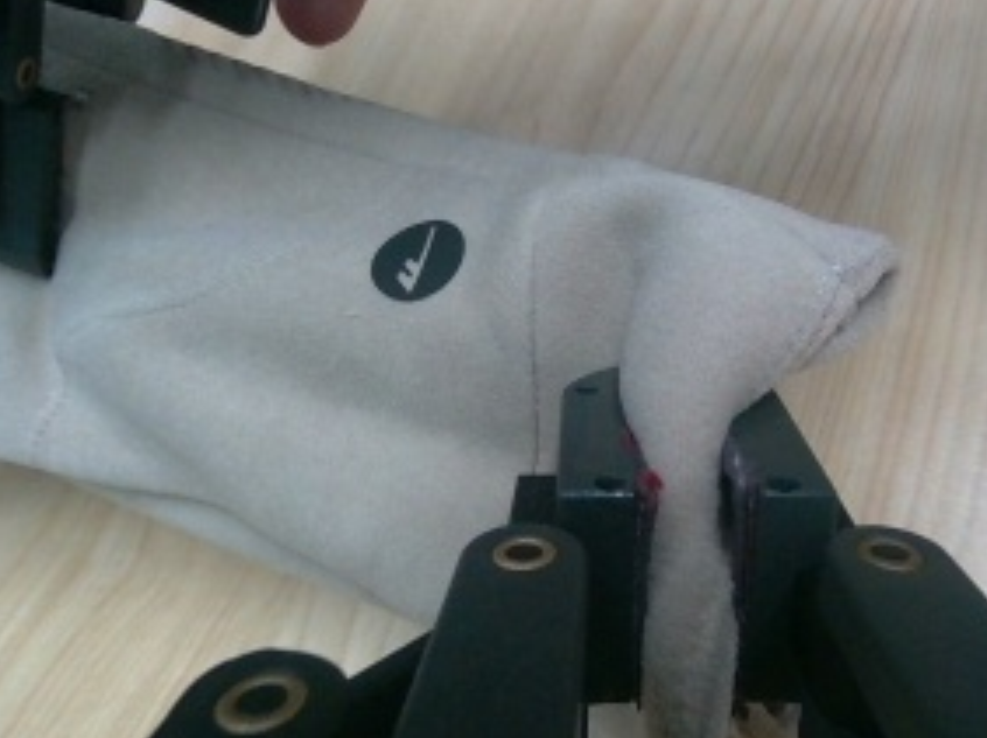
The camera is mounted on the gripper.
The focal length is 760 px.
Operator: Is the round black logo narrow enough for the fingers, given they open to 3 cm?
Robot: Yes.
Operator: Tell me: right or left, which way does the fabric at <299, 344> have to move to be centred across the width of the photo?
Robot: Right.
